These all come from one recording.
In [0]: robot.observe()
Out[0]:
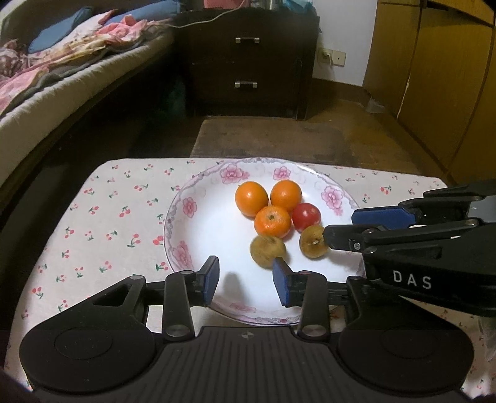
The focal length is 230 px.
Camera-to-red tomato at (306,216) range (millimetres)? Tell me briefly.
Close to 209 mm.

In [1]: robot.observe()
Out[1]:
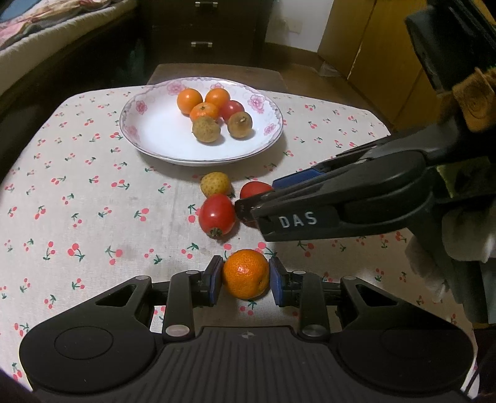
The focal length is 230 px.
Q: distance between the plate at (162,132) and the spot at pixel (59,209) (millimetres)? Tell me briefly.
Approximately 139 mm.

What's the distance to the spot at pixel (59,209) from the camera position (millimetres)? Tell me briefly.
Maybe 166 mm.

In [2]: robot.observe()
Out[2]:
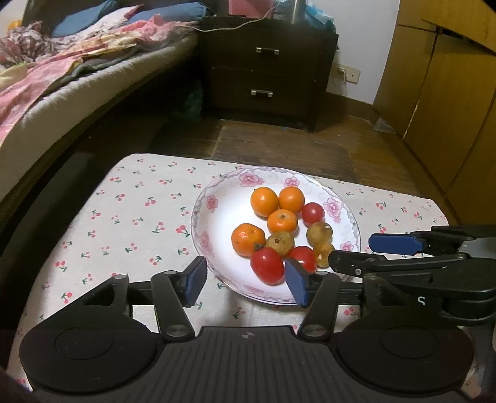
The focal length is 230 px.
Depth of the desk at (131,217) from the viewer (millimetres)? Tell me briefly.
About 260 mm from the camera.

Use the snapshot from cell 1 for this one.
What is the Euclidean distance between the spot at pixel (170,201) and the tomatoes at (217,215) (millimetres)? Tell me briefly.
Straight line: 54 mm.

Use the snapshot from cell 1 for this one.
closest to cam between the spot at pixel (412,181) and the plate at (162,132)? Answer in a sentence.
The spot at pixel (412,181) is closer to the camera.

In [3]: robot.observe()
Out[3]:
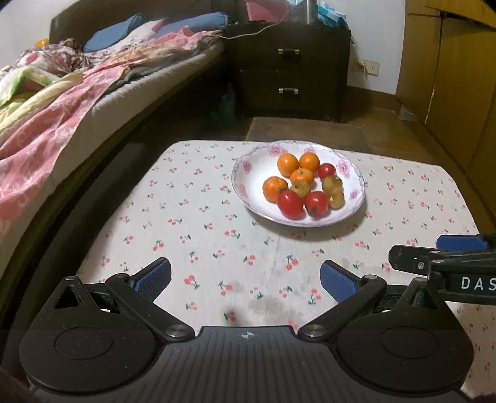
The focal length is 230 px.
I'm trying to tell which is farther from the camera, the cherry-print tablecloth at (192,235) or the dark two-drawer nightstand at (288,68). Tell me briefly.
Farther: the dark two-drawer nightstand

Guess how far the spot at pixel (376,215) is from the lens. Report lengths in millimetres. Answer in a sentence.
It's roughly 290 mm from the lens.

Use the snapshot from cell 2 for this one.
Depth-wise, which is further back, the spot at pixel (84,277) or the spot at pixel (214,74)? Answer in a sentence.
The spot at pixel (214,74), it's more distant.

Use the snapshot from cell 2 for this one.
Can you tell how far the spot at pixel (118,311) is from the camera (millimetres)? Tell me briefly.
About 64 mm from the camera.

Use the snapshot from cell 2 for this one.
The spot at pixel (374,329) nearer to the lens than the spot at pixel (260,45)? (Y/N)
Y

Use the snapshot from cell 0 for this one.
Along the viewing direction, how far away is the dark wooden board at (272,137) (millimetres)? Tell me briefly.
387 mm, roughly.

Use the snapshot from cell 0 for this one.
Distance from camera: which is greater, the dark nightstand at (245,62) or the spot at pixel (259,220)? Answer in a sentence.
That would be the dark nightstand at (245,62).

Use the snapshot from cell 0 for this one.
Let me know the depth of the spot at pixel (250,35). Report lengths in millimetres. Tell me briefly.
709 mm.

